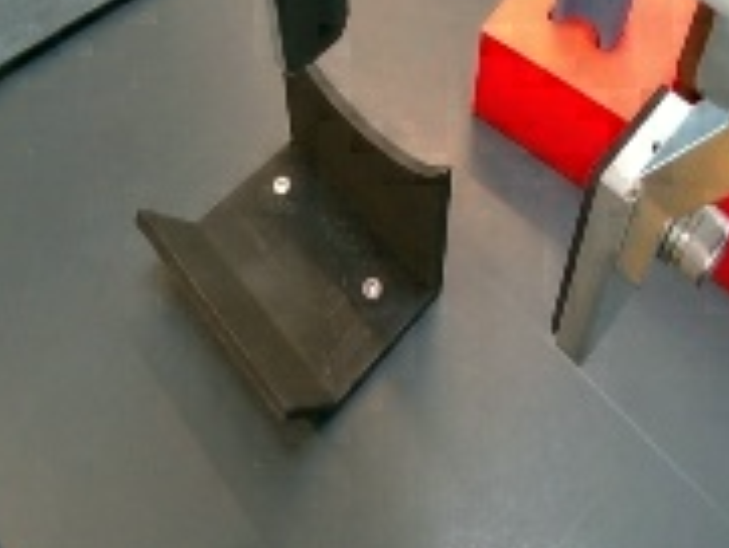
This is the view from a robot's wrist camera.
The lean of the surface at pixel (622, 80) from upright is 90 degrees.
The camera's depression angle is 54 degrees.
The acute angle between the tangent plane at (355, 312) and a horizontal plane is 2 degrees.
